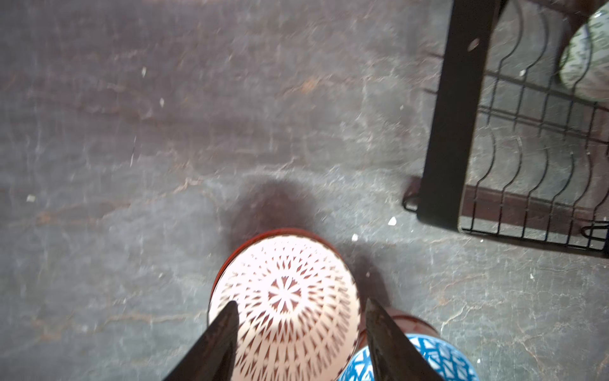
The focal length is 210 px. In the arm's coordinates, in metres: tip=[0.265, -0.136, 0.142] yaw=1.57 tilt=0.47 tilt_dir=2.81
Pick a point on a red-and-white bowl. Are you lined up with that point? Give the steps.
Red-and-white bowl: at (286, 297)
Where the gripper would land: (281, 246)
Offset right in the picture ≈ 0.005 m
Offset up in the picture ≈ -0.049 m
Picture right, in the arm's axes = (cos(yaw), sin(yaw)) = (cos(1.57), sin(1.57)) = (0.001, 1.000)
Picture up, in the arm's axes = (-sin(yaw), cos(yaw)) = (-1.000, 0.001)
Move = offset right × picture right + offset up × picture up = 0.005 × (0.001, 1.000) + (-0.049) × (-1.000, 0.001) = (0.049, 0.005) m
New position = tip + move = (0.265, -0.136) + (0.049, 0.005) = (0.314, -0.131) m
Distance to move = √(0.049² + 0.005²) = 0.049 m
Lined up (within 0.02 m)? 0.049 ≥ 0.02, so no
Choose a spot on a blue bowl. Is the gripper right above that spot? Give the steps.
Blue bowl: at (438, 356)
Where the gripper would land: (281, 246)
Offset right in the picture ≈ 0.120 m
Offset up in the picture ≈ -0.075 m
Picture right, in the arm's axes = (cos(yaw), sin(yaw)) = (cos(1.57), sin(1.57)) = (0.001, 1.000)
Picture up, in the arm's axes = (-sin(yaw), cos(yaw)) = (-1.000, 0.001)
Move = offset right × picture right + offset up × picture up = 0.120 × (0.001, 1.000) + (-0.075) × (-1.000, 0.001) = (0.075, 0.120) m
New position = tip + move = (0.265, -0.136) + (0.075, 0.120) = (0.340, -0.016) m
Distance to move = √(0.075² + 0.120²) = 0.142 m
Lined up (within 0.02 m)? 0.142 ≥ 0.02, so no
